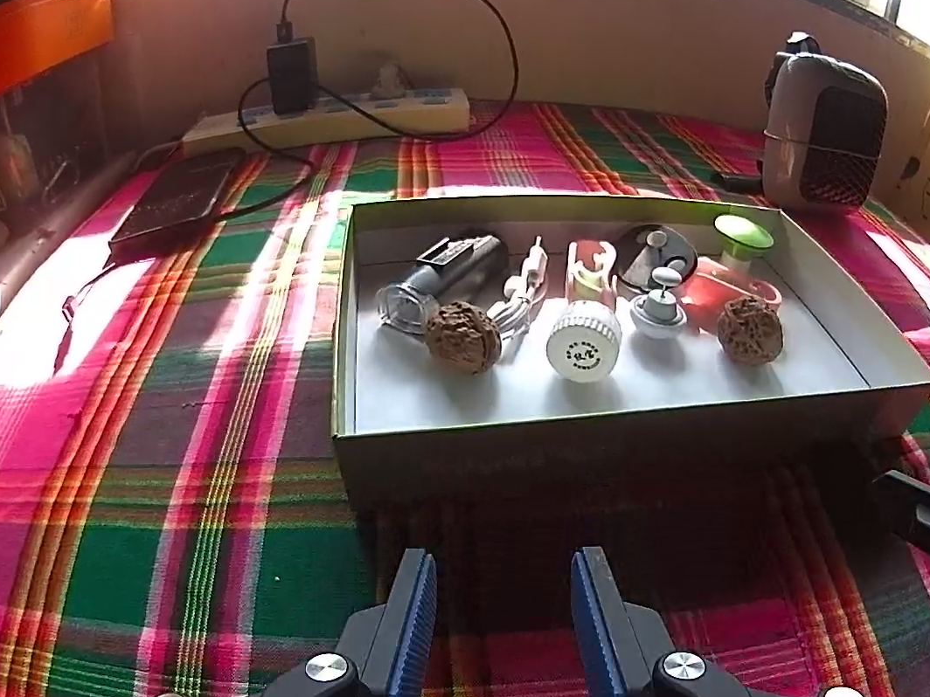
distance between the power strip seen at (430, 112) and the white cap seen at (586, 341):
32 centimetres
